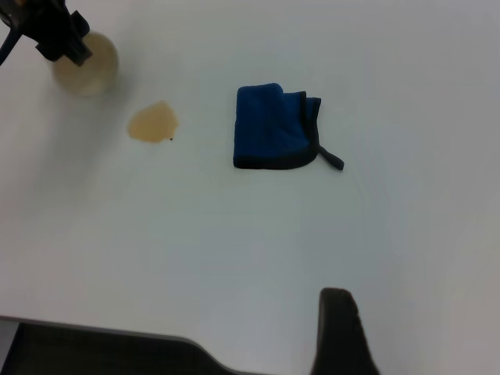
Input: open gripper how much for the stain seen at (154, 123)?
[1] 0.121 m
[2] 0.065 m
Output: 2
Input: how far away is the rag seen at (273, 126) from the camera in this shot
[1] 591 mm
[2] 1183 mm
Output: 1
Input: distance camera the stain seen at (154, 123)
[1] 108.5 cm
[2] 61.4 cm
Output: 2
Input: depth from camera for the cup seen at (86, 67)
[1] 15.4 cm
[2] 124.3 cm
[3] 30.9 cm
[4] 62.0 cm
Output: 4
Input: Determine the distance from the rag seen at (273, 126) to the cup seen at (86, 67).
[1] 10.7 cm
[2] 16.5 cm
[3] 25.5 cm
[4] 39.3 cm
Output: 3
